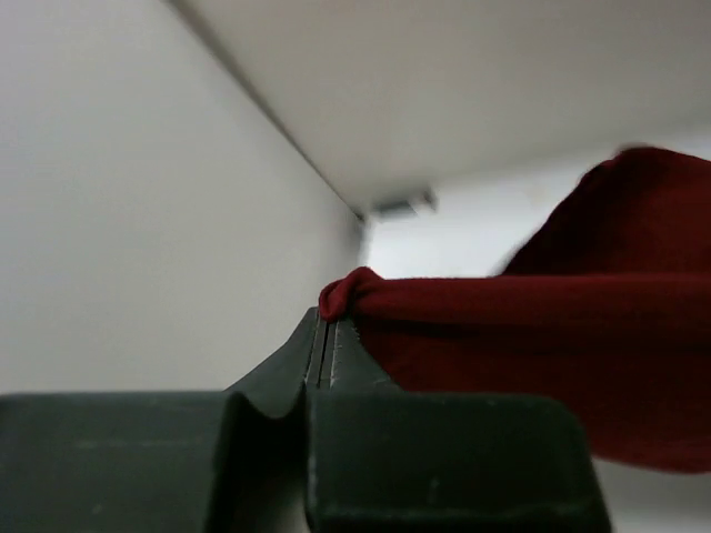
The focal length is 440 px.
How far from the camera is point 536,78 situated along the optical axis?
51.3cm

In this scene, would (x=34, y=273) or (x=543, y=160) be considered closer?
(x=34, y=273)

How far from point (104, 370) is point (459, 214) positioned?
1.654ft

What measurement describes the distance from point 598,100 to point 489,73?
0.446 ft

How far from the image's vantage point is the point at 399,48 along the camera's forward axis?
0.510 metres

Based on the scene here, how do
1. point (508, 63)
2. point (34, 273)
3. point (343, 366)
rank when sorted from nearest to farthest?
point (343, 366)
point (34, 273)
point (508, 63)

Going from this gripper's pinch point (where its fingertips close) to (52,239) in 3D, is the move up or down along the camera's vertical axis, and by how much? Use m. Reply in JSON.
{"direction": "up", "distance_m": 0.044}

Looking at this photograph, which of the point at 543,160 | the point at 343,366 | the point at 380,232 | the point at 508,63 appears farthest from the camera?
the point at 380,232

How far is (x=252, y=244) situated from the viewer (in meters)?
0.582

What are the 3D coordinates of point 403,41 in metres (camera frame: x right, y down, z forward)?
(0.066, -0.266, 0.503)

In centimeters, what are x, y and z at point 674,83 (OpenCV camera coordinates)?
(37.1, -21.1, 48.8)

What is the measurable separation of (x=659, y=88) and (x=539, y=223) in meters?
0.198

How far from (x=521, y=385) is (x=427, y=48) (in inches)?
17.61

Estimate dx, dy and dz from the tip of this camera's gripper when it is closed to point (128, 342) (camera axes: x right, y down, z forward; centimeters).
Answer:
(-20.8, 5.3, 27.3)

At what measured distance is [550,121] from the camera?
557 millimetres

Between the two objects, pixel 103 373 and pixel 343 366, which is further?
pixel 103 373

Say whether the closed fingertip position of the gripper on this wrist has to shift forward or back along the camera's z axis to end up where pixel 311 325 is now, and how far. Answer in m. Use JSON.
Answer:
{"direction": "back", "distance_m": 0.024}

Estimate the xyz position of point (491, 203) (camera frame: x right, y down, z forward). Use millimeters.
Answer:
(213, -99, 640)

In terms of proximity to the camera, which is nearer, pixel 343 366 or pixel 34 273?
pixel 343 366

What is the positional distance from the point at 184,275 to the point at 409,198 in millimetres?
396

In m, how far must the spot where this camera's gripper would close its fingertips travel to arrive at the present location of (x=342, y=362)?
0.054

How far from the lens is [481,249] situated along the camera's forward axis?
2.002ft

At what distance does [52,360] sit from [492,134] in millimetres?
566

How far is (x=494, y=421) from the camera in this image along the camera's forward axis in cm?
3.3

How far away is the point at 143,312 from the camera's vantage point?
440 mm

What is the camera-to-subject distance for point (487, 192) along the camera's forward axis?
0.655 metres

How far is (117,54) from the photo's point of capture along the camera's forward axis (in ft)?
1.447
